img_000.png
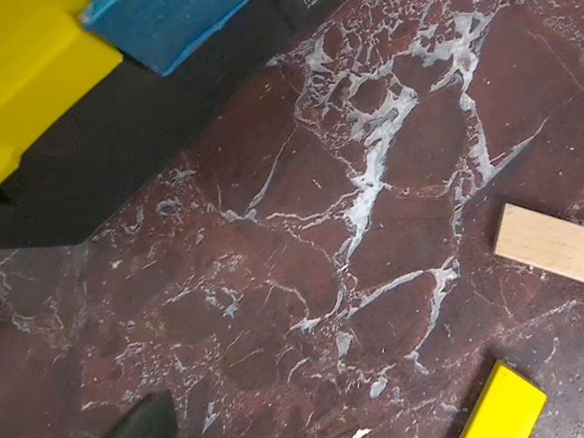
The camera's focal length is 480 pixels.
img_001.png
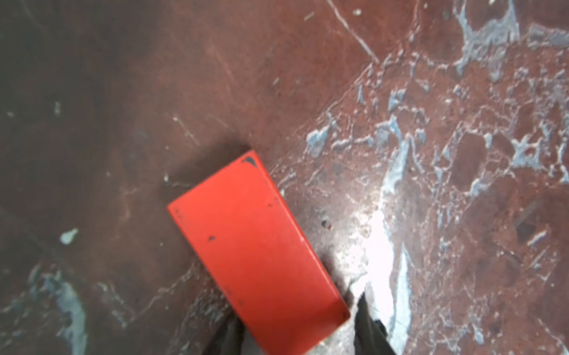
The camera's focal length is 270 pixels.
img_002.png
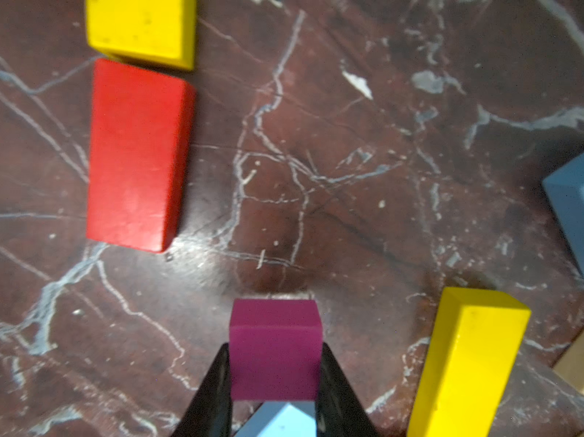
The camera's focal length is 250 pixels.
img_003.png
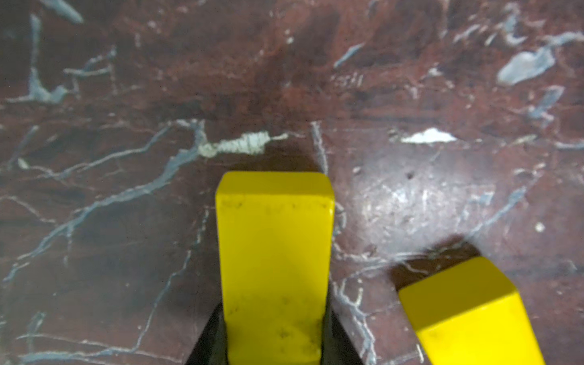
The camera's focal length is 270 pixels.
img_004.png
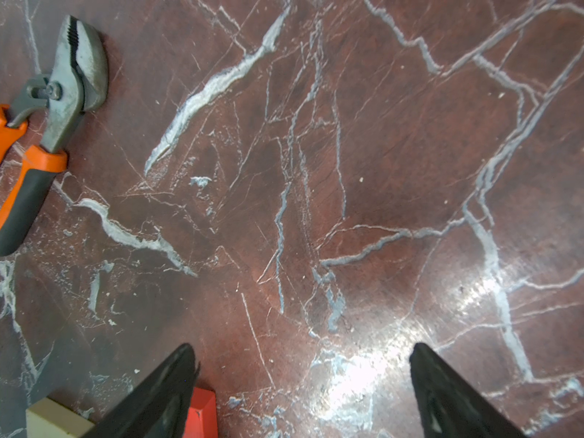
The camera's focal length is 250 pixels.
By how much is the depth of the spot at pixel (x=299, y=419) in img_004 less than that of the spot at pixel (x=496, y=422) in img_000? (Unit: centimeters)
11.5 centimetres
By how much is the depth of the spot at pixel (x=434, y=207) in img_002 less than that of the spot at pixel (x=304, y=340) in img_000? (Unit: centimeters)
20.6 centimetres
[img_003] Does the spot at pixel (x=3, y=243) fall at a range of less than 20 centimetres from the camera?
yes
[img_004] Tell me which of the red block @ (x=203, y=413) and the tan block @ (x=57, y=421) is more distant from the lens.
the tan block
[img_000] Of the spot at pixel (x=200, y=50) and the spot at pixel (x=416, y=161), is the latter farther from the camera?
yes
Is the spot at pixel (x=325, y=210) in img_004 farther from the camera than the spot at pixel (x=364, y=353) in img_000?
no
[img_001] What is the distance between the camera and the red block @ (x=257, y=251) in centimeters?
approx. 8.5 centimetres
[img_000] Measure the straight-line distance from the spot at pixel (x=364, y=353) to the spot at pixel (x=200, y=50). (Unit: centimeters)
approx. 19.2 centimetres
